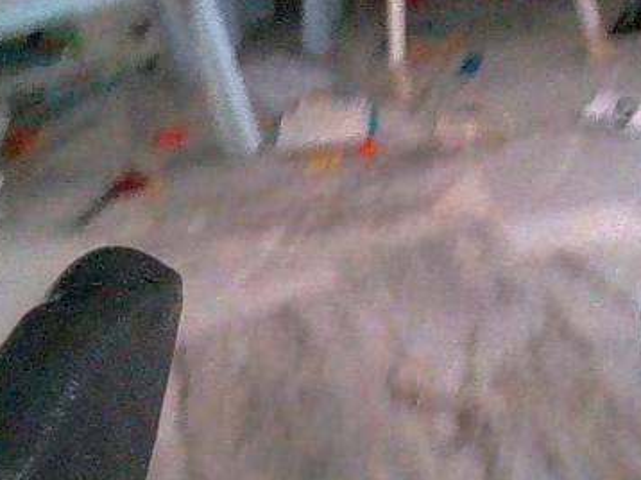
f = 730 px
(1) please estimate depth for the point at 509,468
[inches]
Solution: It's 36.8 inches away.
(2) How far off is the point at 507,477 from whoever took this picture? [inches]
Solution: 36.4 inches.
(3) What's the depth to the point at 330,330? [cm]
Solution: Depth: 117.2 centimeters.
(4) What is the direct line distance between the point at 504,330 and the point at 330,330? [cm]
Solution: approx 27.3 centimeters
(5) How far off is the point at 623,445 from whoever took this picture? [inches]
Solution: Depth: 36.8 inches.
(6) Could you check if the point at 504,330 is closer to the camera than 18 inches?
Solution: No
